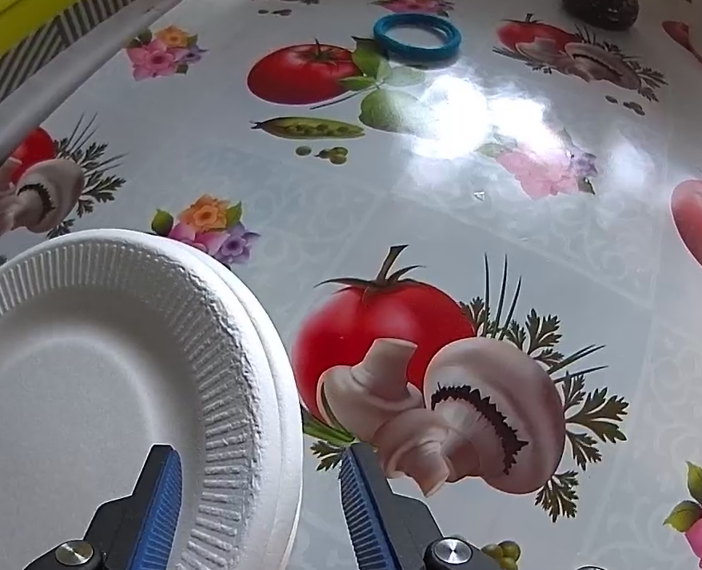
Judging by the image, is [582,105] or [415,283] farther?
[582,105]

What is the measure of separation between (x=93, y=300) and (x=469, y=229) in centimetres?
14.9

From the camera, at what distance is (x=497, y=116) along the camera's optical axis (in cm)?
24.1

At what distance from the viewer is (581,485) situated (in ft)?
0.464

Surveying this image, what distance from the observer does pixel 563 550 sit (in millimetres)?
130

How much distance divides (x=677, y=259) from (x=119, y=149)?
291mm

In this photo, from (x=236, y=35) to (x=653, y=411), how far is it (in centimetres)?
32.8

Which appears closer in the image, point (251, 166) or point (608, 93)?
point (251, 166)

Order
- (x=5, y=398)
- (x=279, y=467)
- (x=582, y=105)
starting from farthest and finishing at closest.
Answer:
(x=582, y=105), (x=5, y=398), (x=279, y=467)

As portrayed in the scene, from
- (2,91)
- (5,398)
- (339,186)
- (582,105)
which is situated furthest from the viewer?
(2,91)

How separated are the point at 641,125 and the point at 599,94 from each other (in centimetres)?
3.2

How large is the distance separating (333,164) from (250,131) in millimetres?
52

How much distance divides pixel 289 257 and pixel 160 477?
11.6cm

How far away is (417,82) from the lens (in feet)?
0.854

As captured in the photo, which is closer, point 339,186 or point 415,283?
point 415,283

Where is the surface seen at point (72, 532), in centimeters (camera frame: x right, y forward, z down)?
(-8.5, 12.2, 7.8)

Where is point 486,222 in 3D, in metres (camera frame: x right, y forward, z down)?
(0.058, 0.202, -0.027)

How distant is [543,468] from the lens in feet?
0.478

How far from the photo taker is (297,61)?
28.0cm

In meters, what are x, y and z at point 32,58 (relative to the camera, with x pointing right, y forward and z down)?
(-0.260, 0.326, -0.205)

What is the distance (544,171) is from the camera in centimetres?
21.8

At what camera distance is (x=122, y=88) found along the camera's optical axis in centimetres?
27.7

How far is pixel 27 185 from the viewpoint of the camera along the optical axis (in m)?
0.238
